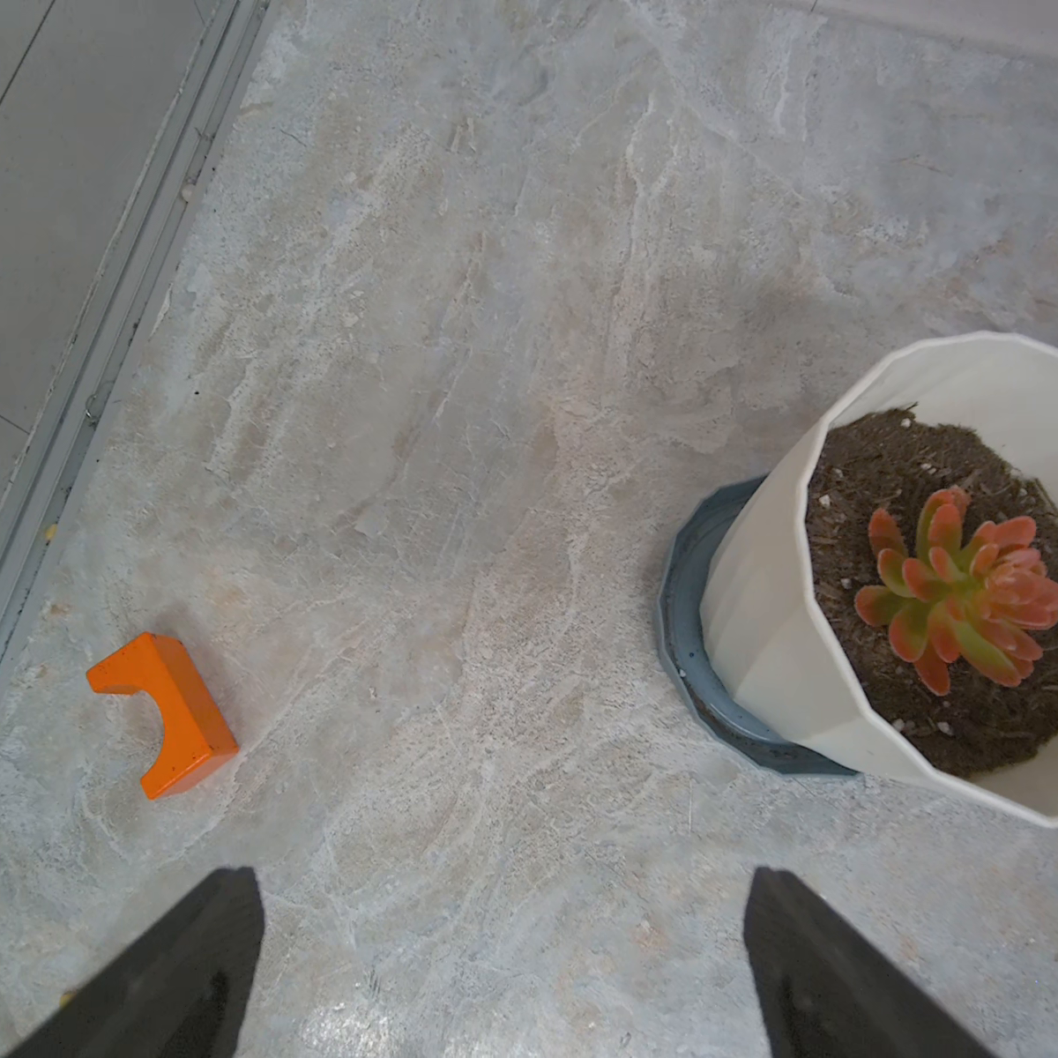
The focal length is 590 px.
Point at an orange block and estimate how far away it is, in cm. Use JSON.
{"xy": [149, 666], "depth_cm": 25.5}
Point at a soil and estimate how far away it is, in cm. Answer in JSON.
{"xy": [890, 460], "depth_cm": 22.6}
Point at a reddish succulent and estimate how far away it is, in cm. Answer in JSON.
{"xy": [960, 604], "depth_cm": 19.3}
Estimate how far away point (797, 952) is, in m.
0.076
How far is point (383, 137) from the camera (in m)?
0.355
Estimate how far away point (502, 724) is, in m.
0.280
